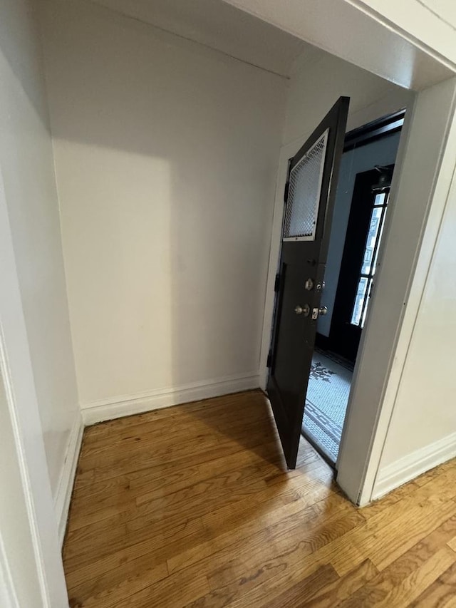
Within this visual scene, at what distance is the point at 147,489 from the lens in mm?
1385

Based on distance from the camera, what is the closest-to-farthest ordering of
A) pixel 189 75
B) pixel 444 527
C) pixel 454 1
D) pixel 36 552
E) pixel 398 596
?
pixel 36 552, pixel 454 1, pixel 398 596, pixel 444 527, pixel 189 75

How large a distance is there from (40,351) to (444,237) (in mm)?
1725

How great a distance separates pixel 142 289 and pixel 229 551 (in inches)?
57.2

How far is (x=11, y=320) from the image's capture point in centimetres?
59

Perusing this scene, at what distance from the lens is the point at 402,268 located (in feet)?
3.59

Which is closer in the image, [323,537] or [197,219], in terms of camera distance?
[323,537]

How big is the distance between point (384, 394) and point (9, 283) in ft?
4.71

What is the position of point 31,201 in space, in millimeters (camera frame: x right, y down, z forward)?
(-797, -416, 1061)

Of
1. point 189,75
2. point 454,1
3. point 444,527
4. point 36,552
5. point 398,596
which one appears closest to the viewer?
point 36,552

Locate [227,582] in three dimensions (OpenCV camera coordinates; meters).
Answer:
(0.00, 1.09, 1.02)

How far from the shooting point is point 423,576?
3.53 ft

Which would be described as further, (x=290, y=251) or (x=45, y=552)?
(x=290, y=251)

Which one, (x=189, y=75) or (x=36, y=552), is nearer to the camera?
(x=36, y=552)

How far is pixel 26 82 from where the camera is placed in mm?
1040

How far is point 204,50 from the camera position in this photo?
159 cm

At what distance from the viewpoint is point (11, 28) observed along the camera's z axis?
91 centimetres

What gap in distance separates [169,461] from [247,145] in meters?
2.12

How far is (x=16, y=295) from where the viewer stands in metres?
0.62

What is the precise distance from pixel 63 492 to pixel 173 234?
1.51 m

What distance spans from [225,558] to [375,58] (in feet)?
6.48

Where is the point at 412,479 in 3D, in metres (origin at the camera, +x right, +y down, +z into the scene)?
(1.07, 1.02, 1.52)

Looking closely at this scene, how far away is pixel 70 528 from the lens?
46.7 inches
